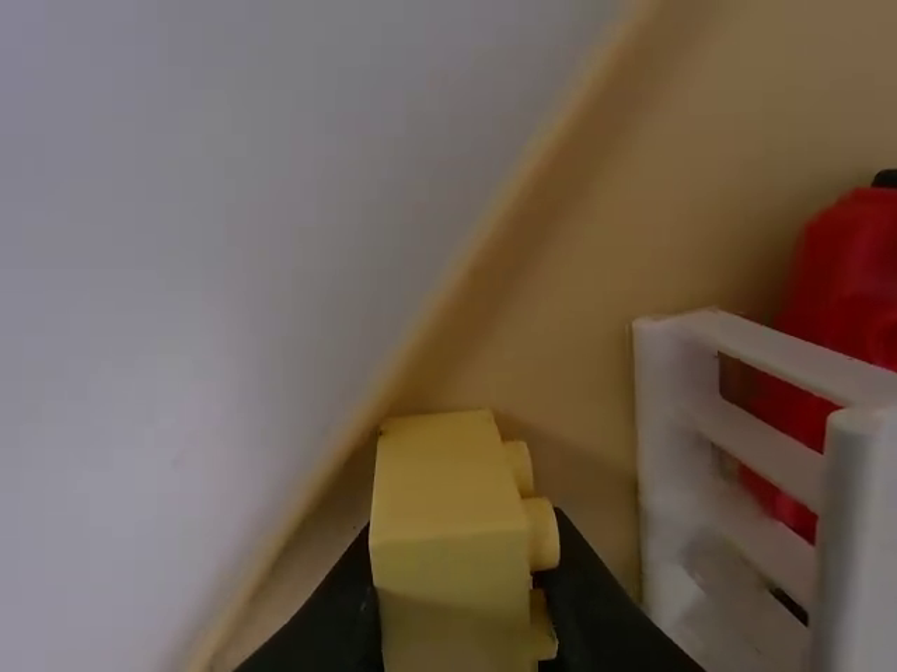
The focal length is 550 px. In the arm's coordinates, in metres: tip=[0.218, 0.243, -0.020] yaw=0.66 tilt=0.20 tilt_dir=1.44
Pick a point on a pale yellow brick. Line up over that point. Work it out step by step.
Pale yellow brick: at (449, 560)
Where the gripper would land: (463, 539)
Gap right in the picture ≈ -0.006 m
Gap up in the picture ≈ 0.017 m (as if seen from straight overhead; perspective puts the point's pixel below the landing spot)
Picture right, in the arm's axes = (cos(yaw), sin(yaw)) = (cos(0.66), sin(0.66)) = (0.790, 0.613)
Picture up, in the arm's axes = (-sin(yaw), cos(yaw)) = (-0.613, 0.790)
Move = gap right × picture right + gap up × picture up = -0.006 × (0.790, 0.613) + 0.017 × (-0.613, 0.790) = (-0.015, 0.010) m
Target = tip + move = (0.218, 0.243) + (-0.015, 0.010) = (0.203, 0.253) m
Length of the move = √((-0.015)² + 0.010²) = 0.018 m
Lined up to begin with (within 0.02 m)? 0.018 < 0.02, so yes
